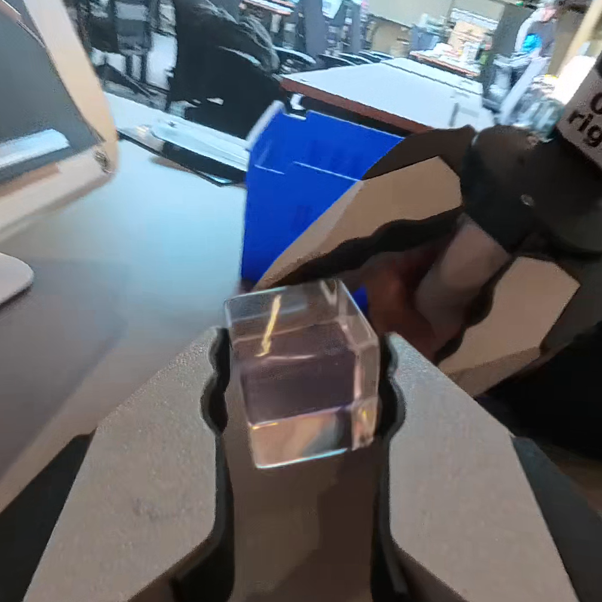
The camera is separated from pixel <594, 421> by 12.1 in.
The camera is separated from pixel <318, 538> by 8.2 in.
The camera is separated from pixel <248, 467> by 9.3 in.
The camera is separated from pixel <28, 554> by 2.6 in.
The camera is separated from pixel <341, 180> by 13.8 in.
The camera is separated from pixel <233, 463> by 9.3 in.
